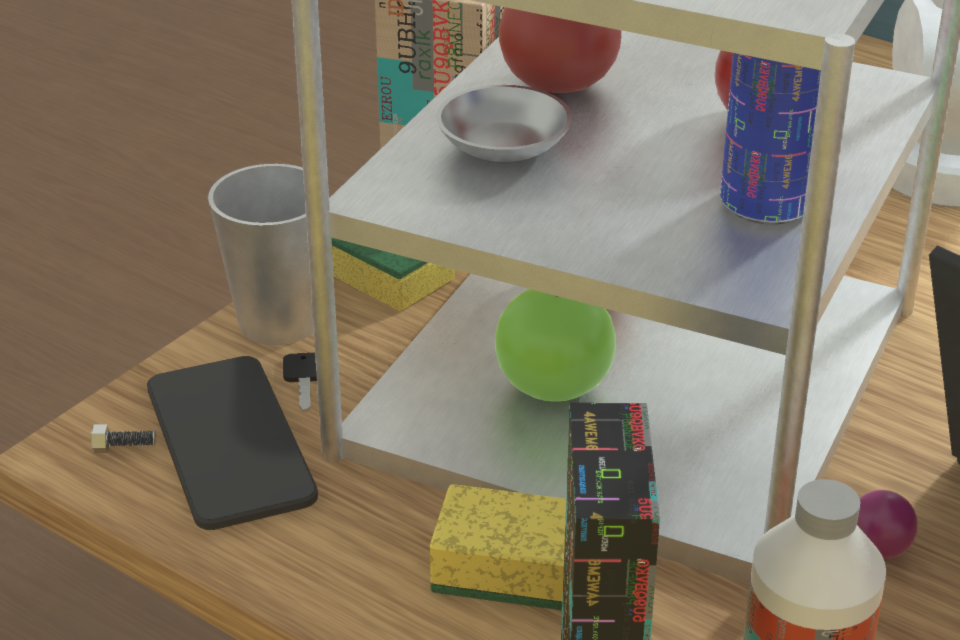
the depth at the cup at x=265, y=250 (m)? 1.132 meters
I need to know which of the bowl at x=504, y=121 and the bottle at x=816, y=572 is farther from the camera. the bowl
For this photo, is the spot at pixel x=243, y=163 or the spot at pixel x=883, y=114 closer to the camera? the spot at pixel x=883, y=114
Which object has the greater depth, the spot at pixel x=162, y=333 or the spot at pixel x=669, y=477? the spot at pixel x=162, y=333
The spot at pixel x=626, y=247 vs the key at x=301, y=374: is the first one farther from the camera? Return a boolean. false
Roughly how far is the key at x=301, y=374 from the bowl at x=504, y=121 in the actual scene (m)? 0.225 meters
